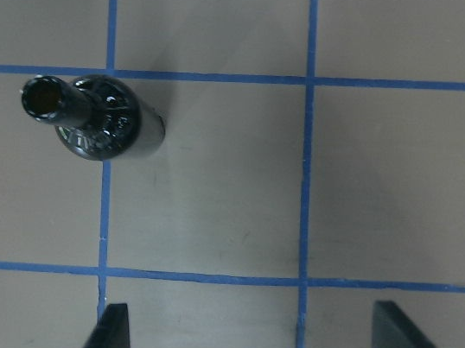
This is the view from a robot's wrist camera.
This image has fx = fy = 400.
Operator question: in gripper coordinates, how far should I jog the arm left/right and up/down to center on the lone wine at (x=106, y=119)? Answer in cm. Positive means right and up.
[-9.8, 7.9]

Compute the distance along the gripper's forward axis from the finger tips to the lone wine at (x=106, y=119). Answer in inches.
6.3

